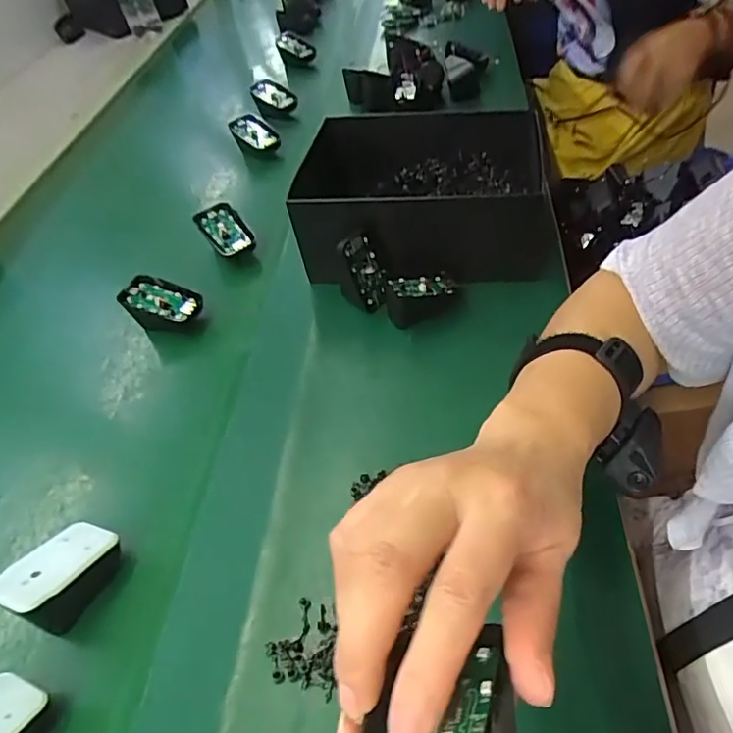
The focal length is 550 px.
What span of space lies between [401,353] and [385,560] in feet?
1.154

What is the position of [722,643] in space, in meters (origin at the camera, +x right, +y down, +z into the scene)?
(0.208, 0.161, 0.277)

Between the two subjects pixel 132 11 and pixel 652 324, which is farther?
pixel 132 11

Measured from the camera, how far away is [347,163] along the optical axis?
625 mm

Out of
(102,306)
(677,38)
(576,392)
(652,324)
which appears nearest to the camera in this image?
(576,392)

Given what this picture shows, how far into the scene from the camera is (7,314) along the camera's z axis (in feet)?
2.505

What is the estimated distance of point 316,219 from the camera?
534mm

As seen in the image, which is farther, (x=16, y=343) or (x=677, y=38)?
(x=16, y=343)

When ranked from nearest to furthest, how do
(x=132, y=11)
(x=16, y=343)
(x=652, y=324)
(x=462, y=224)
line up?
(x=652, y=324) < (x=462, y=224) < (x=16, y=343) < (x=132, y=11)

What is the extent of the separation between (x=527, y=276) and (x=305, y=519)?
1.026ft

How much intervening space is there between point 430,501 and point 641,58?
68.4 cm

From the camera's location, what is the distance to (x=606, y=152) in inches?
37.79

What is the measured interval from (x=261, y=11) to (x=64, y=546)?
140.4cm

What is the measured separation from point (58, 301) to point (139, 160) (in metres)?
0.343

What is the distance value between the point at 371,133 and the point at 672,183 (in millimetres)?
456

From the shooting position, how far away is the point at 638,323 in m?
0.329

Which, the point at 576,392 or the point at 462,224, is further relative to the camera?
the point at 462,224

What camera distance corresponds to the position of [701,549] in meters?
0.332

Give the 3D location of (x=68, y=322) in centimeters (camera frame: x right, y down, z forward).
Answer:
(-38.7, -4.9, 82.1)

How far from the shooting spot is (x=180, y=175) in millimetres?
1128

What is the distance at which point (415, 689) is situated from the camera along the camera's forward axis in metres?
0.148

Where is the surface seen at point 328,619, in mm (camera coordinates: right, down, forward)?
(-23, 160, 335)

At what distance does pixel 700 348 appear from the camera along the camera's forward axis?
1.021 ft
